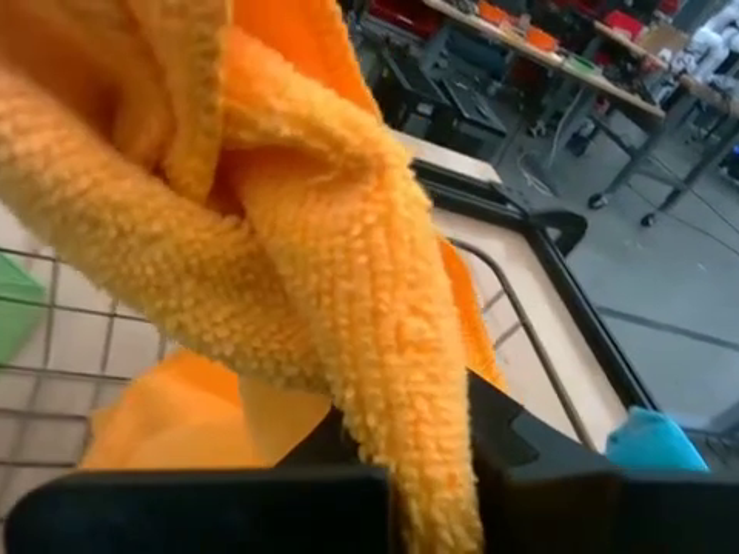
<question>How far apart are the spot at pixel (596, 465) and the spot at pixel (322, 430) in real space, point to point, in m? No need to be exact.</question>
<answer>About 0.03 metres</answer>
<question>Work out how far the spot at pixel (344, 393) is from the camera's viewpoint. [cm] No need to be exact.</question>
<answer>About 7 centimetres</answer>
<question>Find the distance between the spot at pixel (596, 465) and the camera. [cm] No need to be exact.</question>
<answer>About 6 centimetres</answer>
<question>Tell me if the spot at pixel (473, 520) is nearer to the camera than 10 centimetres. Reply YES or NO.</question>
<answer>YES</answer>
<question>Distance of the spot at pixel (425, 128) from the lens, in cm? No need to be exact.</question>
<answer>About 208 centimetres</answer>
